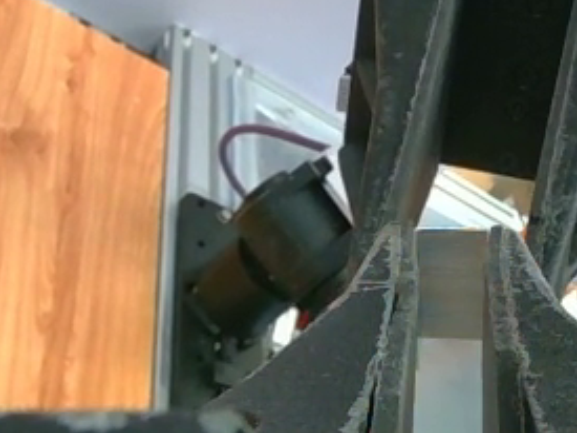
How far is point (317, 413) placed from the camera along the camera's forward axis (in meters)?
0.08

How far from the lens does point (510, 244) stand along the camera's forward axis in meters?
0.13

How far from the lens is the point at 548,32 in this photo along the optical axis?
7.91 inches

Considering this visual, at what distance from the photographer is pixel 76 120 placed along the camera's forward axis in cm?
71.2

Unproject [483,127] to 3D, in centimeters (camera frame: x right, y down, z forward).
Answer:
(4.8, -2.2, 21.7)

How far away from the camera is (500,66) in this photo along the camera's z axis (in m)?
0.21

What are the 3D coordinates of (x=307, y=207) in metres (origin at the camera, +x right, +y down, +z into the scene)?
(0.014, -0.007, 0.591)

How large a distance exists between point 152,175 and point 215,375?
17.0 centimetres

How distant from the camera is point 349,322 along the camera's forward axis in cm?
10.0

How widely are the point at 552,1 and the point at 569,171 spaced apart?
0.197ft

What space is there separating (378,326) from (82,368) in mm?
514

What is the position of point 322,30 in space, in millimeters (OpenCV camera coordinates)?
(34, -182, 887)

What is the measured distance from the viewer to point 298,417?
75 millimetres

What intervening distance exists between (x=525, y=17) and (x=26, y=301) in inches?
17.76

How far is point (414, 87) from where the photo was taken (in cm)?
16.8

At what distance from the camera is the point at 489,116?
21.6 centimetres

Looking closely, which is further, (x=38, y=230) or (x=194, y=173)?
(x=194, y=173)

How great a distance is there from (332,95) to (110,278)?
0.39m

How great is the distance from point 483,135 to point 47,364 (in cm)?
41.6
